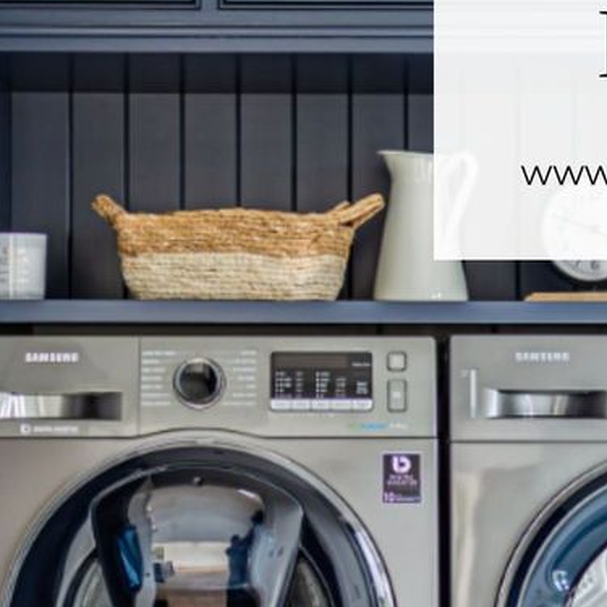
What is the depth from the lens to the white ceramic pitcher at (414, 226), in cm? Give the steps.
Edge pixels: (420, 152), (420, 303)
True size parallel to the image plane ≈ 22.3 cm
Apparent size = 303 − 152 = 151 px
Focal length ≈ 1940 px
Depth = focal length × true size ÷ apparent size = 1940 × 22.3 ÷ 151 = 286.5 cm
